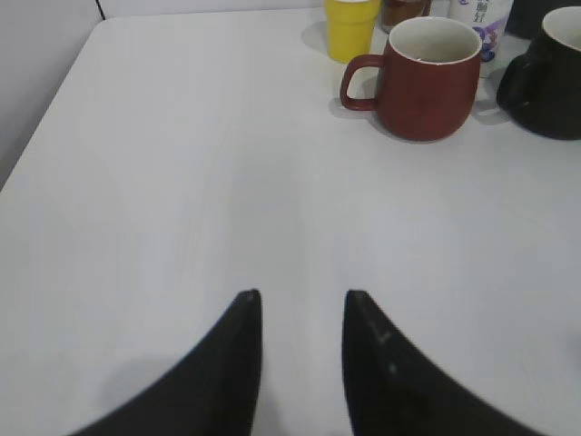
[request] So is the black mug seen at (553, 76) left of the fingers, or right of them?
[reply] right
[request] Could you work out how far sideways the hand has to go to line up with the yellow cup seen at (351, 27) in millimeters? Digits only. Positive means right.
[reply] 59
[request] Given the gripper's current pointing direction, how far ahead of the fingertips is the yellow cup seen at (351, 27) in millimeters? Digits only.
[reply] 408
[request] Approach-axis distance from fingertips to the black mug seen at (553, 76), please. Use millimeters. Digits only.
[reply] 291
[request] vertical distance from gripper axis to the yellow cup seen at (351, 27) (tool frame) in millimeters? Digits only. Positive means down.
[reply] -78
